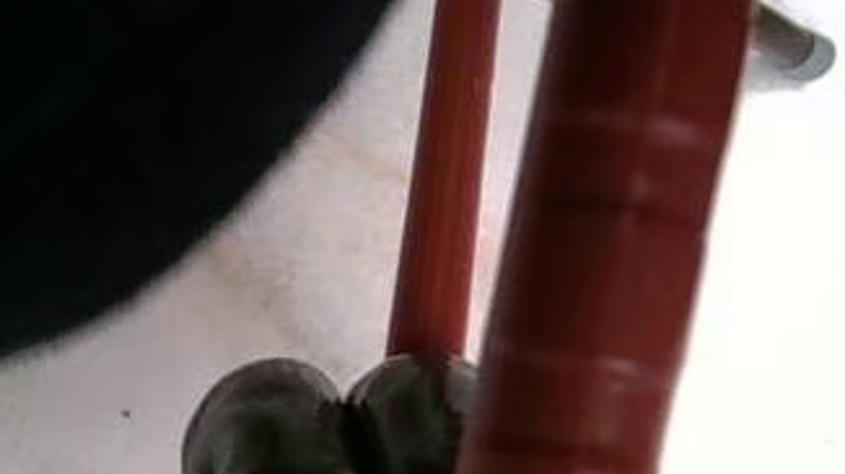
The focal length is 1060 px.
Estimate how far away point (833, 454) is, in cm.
57.6
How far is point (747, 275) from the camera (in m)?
0.577
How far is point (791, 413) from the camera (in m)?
0.577
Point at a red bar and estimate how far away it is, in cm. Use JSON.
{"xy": [613, 268], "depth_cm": 5.5}
